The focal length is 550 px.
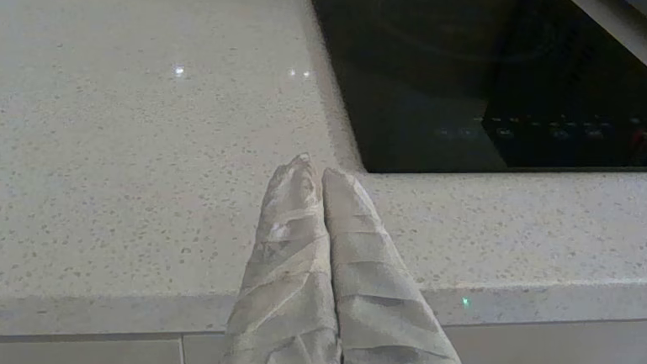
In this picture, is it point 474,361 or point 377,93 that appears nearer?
point 474,361

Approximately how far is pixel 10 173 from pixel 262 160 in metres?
0.158

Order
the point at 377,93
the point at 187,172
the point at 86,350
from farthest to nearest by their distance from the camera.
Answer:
1. the point at 377,93
2. the point at 187,172
3. the point at 86,350

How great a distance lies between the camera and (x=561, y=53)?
21.01 inches

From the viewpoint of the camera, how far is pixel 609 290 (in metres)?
0.314

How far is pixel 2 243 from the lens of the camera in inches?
10.81

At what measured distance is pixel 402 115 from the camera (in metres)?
0.422

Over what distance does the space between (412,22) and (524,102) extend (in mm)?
152

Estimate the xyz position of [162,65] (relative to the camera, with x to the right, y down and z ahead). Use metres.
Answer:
(-0.132, -0.095, 0.439)

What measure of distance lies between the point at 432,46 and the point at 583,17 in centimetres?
19.8

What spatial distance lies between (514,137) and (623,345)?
0.156 m

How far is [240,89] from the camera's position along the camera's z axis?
426mm

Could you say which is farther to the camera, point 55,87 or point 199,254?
point 55,87

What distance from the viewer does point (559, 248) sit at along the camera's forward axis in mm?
330

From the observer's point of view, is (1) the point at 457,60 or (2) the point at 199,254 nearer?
(2) the point at 199,254

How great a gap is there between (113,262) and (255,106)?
7.00 inches

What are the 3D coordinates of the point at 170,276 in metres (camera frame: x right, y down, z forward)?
(-0.080, 0.049, 0.276)

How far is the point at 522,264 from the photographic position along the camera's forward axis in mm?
316

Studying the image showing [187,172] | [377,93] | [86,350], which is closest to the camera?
[86,350]

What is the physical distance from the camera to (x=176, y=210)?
0.314 m

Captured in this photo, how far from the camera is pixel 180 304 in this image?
26.9 centimetres

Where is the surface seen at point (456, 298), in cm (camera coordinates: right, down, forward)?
(7.0, 6.3, 29.9)

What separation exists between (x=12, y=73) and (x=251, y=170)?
0.214 meters
